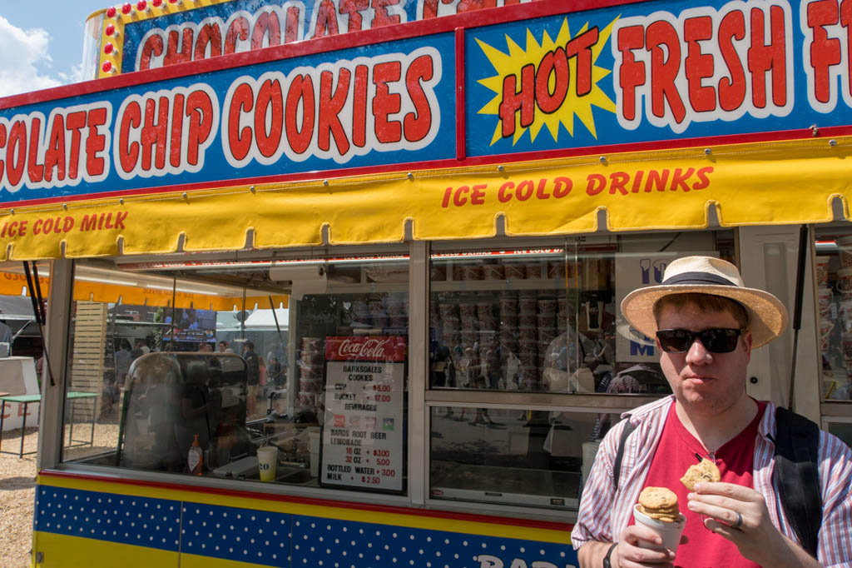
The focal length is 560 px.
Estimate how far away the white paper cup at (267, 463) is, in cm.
366.8
